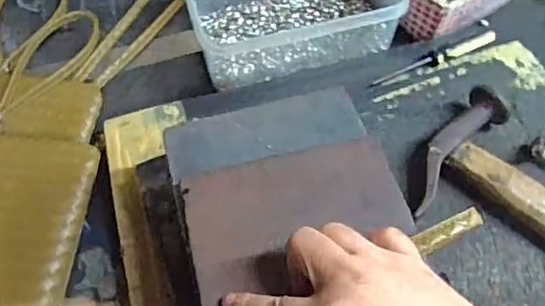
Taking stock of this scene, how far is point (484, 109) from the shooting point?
1.439 feet

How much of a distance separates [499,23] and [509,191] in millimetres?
234

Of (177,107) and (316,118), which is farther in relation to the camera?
(177,107)

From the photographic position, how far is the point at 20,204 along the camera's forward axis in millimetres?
435

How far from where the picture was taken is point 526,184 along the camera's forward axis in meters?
0.406

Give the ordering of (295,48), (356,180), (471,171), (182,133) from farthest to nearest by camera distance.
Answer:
(295,48), (471,171), (182,133), (356,180)

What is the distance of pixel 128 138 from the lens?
17.76 inches

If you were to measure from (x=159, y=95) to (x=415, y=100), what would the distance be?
0.788 ft

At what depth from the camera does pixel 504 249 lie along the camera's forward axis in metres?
0.411

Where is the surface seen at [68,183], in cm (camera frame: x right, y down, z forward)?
(-17.7, 2.6, 45.2)

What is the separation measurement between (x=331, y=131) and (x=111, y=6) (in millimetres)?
318

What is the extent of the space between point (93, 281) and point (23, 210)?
3.33 inches

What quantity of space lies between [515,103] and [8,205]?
449mm

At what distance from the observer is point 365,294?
24.8 cm

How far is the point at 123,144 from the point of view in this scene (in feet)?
1.471

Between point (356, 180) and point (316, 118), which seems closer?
point (356, 180)

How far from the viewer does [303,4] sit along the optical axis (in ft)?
1.805

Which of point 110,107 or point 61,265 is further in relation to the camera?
point 110,107

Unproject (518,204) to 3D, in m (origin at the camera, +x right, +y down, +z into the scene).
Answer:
(0.186, 0.039, 0.407)

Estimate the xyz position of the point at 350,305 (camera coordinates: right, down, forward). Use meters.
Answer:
(0.035, 0.069, 0.245)

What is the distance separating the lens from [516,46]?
0.499 meters

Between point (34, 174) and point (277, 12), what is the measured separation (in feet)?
0.941

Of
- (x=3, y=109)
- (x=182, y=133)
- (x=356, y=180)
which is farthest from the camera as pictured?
(x=3, y=109)
